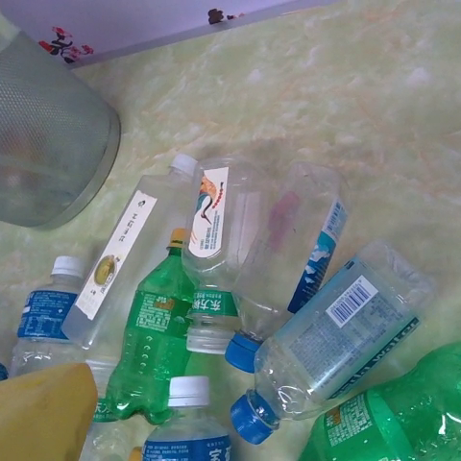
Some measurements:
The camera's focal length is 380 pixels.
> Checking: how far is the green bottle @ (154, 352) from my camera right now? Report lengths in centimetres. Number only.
29.6
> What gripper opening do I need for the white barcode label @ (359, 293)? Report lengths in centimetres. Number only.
1.5
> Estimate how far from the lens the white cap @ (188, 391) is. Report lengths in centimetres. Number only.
27.8
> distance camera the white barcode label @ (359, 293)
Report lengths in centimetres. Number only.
23.2
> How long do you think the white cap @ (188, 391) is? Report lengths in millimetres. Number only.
29
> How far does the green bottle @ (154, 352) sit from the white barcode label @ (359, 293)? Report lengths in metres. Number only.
0.171
